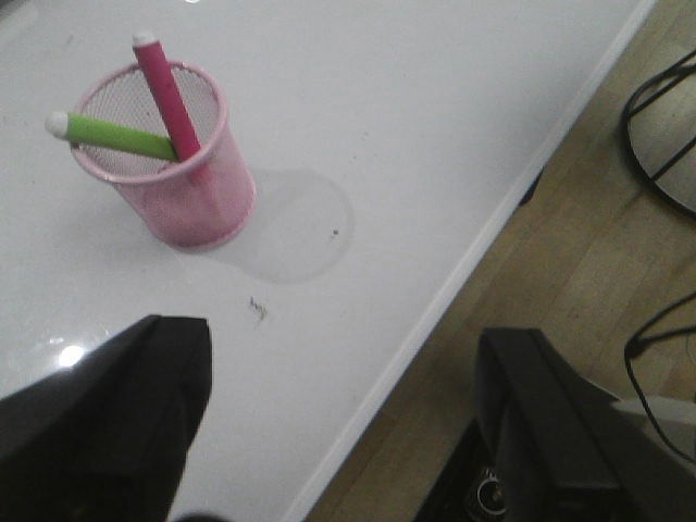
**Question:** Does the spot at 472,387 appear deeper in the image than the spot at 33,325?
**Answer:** Yes

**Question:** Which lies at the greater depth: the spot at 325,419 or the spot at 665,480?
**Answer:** The spot at 325,419

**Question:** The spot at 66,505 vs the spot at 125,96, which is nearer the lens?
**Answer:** The spot at 66,505

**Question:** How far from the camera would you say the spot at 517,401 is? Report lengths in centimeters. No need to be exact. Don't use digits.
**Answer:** Nine centimetres

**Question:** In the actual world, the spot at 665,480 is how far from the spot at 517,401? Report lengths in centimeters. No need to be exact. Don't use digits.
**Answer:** Two centimetres

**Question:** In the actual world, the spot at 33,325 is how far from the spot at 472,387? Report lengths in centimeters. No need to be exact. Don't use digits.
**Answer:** Eighty-nine centimetres

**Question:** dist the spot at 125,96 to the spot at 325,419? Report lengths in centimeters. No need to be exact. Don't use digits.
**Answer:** Twenty-three centimetres

